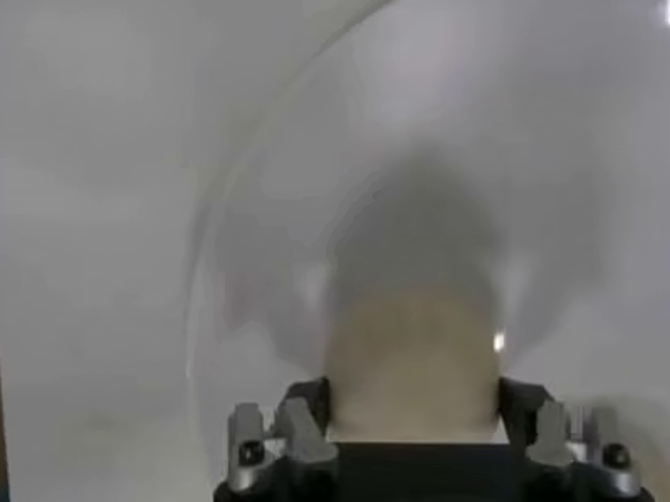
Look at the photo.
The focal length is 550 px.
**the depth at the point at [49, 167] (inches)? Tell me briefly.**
Along the camera's viewing axis, the point at [49, 167] is 10.0 in out.

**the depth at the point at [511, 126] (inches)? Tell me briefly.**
Along the camera's viewing axis, the point at [511, 126] is 9.0 in out.

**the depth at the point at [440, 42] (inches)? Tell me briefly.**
Along the camera's viewing axis, the point at [440, 42] is 8.7 in out.

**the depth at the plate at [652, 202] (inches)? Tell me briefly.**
Along the camera's viewing axis, the plate at [652, 202] is 9.0 in out.

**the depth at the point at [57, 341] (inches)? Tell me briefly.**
Along the camera's viewing axis, the point at [57, 341] is 10.1 in out.

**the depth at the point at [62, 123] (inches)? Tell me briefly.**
Along the camera's viewing axis, the point at [62, 123] is 10.0 in out.

